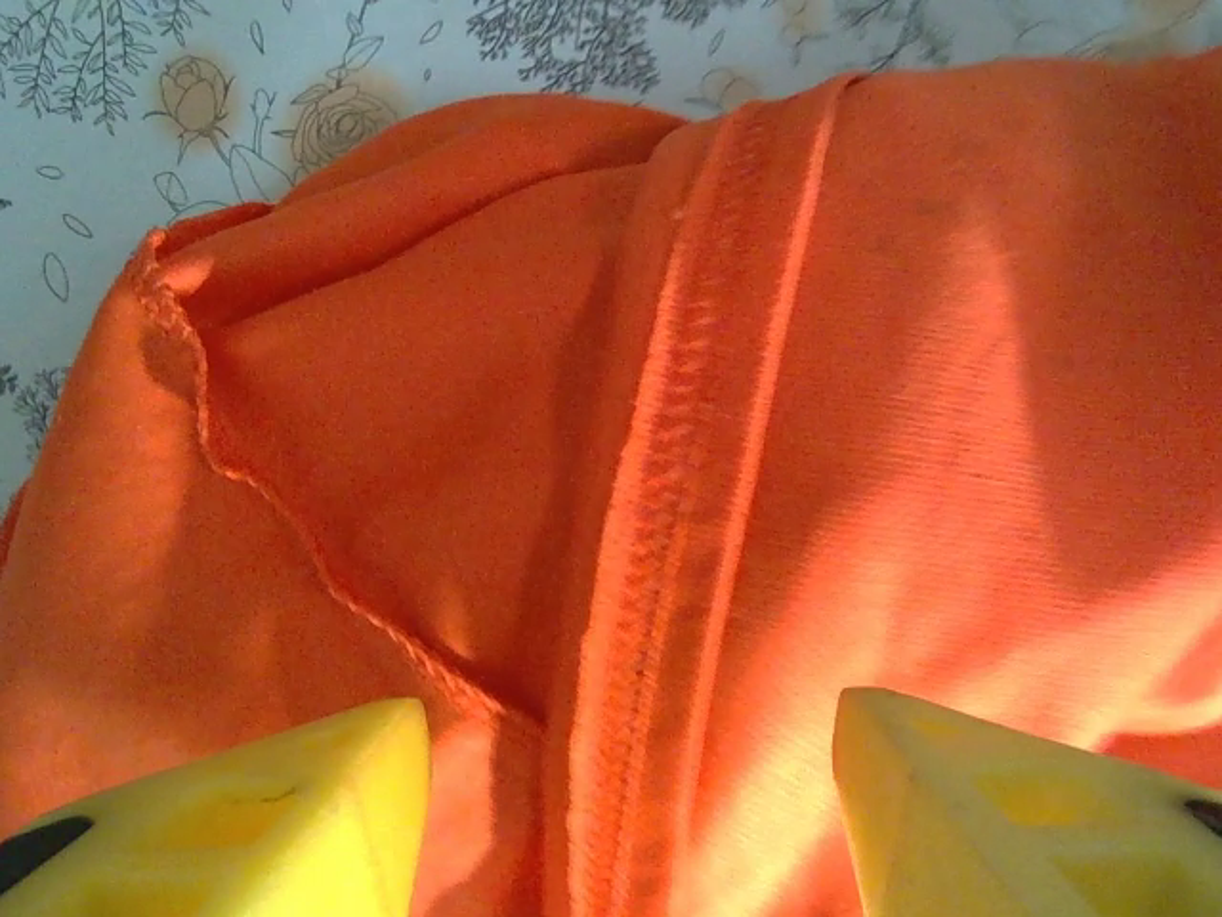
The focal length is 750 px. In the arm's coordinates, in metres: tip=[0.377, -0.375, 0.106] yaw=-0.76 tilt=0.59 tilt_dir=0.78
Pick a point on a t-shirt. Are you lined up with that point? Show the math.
T-shirt: pixel (860, 383)
Where the gripper would land: (629, 707)
Error right in the image ~ 0.034 m
Error up in the image ~ 0.047 m
Image right, in the arm's axes = (cos(yaw), sin(yaw)) = (cos(-0.76), sin(-0.76)) = (0.725, -0.689)
Image up, in the arm's axes = (-sin(yaw), cos(yaw)) = (0.689, 0.725)
Move = error right * image right + error up * image up = 0.034 * (0.725, -0.689) + 0.047 * (0.689, 0.725) = (0.057, 0.011) m
New position = tip + move = (0.377, -0.375) + (0.057, 0.011) = (0.434, -0.364) m
Length of the move = sqrt(0.057**2 + 0.011**2) = 0.058 m
Lined up (within 0.02 m)? 0.058 >= 0.02, so no
